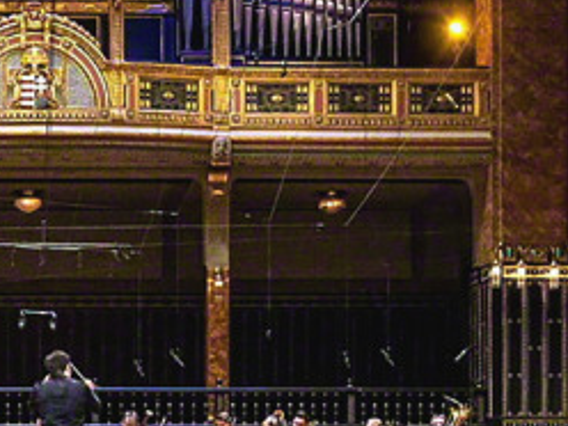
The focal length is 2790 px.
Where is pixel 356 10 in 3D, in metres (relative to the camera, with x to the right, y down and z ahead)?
(0.68, -1.92, 26.52)

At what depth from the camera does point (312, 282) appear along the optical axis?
2899 centimetres

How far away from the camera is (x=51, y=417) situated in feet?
64.4

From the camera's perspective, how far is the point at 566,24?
2562cm

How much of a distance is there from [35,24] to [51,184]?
1.90m

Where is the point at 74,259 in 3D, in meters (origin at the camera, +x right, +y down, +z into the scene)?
(-2.16, 0.49, 28.72)

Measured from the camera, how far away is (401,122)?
25432 millimetres

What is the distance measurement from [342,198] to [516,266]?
8.55 feet

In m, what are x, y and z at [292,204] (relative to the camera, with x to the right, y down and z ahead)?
(0.08, -0.08, 28.31)

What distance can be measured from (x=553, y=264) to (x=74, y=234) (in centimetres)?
549

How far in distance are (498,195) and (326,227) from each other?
383 centimetres

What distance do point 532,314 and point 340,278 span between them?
3.99 meters

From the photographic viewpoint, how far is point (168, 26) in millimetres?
25952

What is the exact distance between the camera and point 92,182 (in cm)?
2588

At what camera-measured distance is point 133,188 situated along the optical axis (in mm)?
26799

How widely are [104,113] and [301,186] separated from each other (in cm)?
272

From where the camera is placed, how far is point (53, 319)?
91.4 ft

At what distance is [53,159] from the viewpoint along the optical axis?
81.9 feet
